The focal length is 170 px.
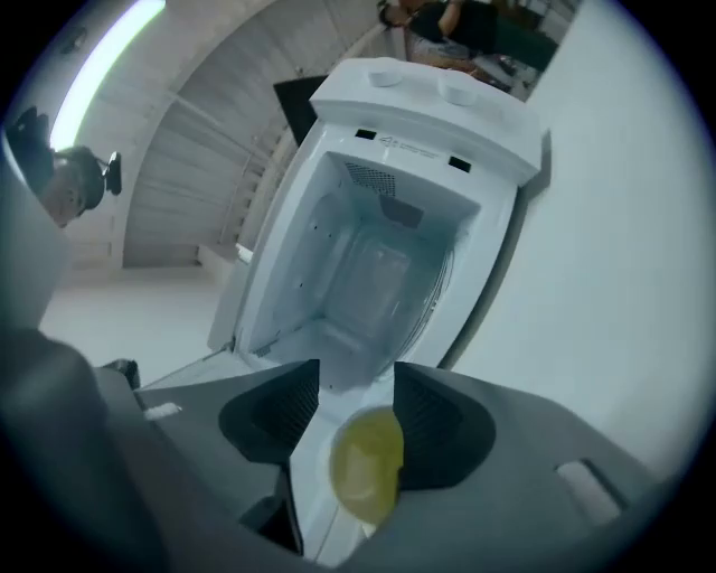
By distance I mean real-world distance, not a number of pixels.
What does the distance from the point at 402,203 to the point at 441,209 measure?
58mm

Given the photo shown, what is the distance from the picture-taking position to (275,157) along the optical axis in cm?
175.9

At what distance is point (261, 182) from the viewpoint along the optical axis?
72.52 inches

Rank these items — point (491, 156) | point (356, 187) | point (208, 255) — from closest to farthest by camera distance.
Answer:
point (491, 156)
point (356, 187)
point (208, 255)

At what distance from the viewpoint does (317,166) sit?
0.552 ft

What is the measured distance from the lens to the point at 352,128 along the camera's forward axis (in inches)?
6.08

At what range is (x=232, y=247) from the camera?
1.802 meters

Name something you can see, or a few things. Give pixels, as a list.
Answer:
- cup (368, 465)

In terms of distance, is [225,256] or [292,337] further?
[225,256]

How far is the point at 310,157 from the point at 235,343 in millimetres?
269

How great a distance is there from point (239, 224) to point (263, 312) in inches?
93.59

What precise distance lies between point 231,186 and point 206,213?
417 mm

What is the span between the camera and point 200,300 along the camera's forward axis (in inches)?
40.75

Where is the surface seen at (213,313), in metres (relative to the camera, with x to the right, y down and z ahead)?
(-1.055, 0.234, 0.997)

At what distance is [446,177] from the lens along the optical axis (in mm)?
137

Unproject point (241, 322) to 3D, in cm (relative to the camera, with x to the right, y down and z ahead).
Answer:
(-16.1, 5.7, 20.3)

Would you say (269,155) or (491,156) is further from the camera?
(269,155)

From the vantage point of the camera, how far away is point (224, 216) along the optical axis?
164.7 cm
